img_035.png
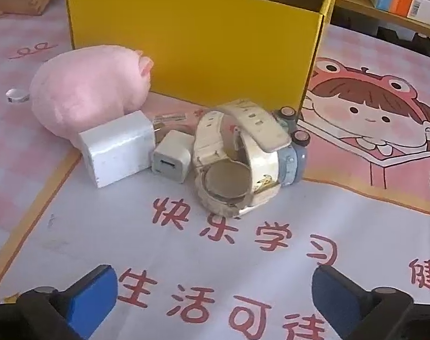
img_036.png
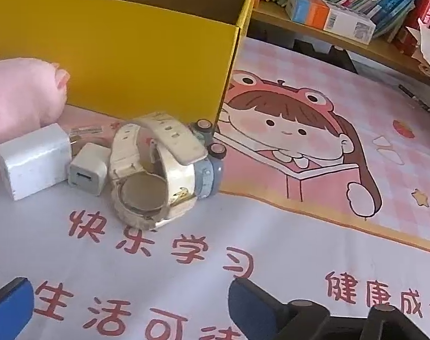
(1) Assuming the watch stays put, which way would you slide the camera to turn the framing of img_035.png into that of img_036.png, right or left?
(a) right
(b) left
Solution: (a) right
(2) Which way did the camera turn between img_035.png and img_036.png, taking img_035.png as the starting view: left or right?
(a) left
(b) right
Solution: (b) right
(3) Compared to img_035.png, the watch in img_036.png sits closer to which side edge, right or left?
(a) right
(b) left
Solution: (b) left
